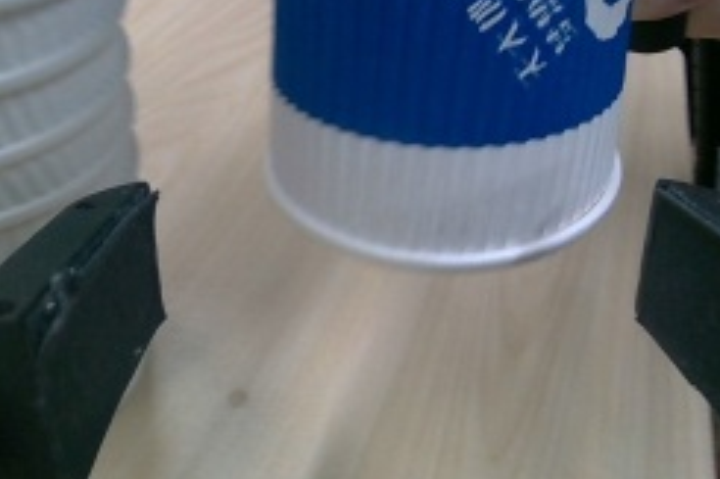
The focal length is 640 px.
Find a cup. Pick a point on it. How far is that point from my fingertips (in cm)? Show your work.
Where the fingertips would meet: pixel (392, 219), depth: about 11.4 cm
Cup: pixel (454, 30), depth: about 9.6 cm
Ahead = object depth - fingertip depth = 9.6 - 11.4 = -1.8 cm
Right of the fingertips: about 0.8 cm
Down from the fingertips: about -2.9 cm
Total distance = sqrt(ahead^2 + right^2 + down^2) = sqrt((-1.8)^2 + 0.8^2 + (-2.9)^2) = 3.5 cm
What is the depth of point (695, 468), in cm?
20.9
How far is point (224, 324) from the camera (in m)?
0.222
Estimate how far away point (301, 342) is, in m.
0.222
